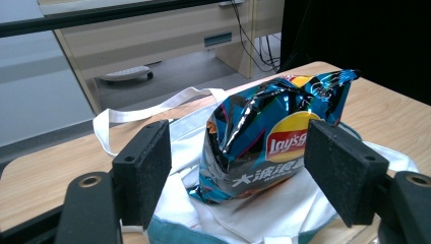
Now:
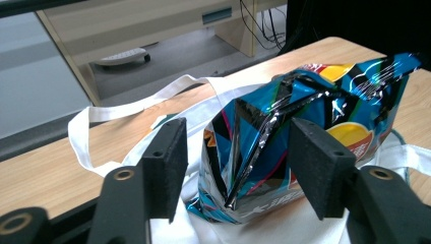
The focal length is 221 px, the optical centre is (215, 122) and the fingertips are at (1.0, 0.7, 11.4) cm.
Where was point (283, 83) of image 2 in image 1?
[263, 85]
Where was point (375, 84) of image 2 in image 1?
[326, 89]
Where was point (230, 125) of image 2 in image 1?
[226, 112]
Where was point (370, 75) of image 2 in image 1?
[323, 83]
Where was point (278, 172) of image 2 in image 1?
[257, 145]
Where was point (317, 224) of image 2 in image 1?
[293, 200]
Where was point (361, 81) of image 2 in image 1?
[317, 87]
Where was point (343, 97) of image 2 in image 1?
[301, 93]
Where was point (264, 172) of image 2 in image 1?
[247, 142]
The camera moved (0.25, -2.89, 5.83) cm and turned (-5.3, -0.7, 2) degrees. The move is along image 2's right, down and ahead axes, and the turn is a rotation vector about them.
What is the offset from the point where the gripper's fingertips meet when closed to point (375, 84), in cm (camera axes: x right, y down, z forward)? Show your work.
Match in image 1: (326, 89)
Lens distortion: small
Corrected for the turn = (326, 89) rotated by (5.3, 0.7, -2) degrees = (330, 63)
Disparity in x = 330 - 375 = -45 px
Pixels from centre = 330 - 215 = 115 px
Depth = (focal length * move right - pixels from centre * move ahead) / disparity = (221 * 0.25 - 115 * 5.83) / (-45) = (55.25 - 670.45) / (-45) = -615.2 / (-45) = 13.7 cm
Right of the camera = (x - centre x) * depth / focal length = (375 - 215) * 13.7 / 221 = 9.9 cm
Down from the camera = (y - centre y) * depth / focal length = (84 - 122) * 13.7 / 221 = -2.4 cm
From the fingertips = (right, down, depth) - fingertips = (9.9, -2.4, 13.7) - (1.0, 0.7, 11.4) = (8.9, -3.1, 2.3) cm
If I closed now, would that point be between the fingertips? no
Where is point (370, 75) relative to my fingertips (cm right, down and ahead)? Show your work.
Match in image 1: (323, 83)
Lens distortion: small
Corrected for the turn = (323, 83) rotated by (5.3, 0.7, -2) degrees = (327, 57)
Disparity in x = 327 - 370 = -43 px
Pixels from centre = 327 - 215 = 112 px
Depth = (focal length * move right - pixels from centre * move ahead) / disparity = (221 * 0.25 - 112 * 5.83) / (-43) = (55.25 - 652.96) / (-43) = -597.71 / (-43) = 13.9 cm
Right of the camera = (x - centre x) * depth / focal length = (370 - 215) * 13.9 / 221 = 9.7 cm
Down from the camera = (y - centre y) * depth / focal length = (75 - 122) * 13.9 / 221 = -3.0 cm
From the fingertips = (right, down, depth) - fingertips = (9.7, -3.0, 13.9) - (1.0, 0.7, 11.4) = (8.7, -3.7, 2.5) cm
If I closed now, would that point be between the fingertips? no
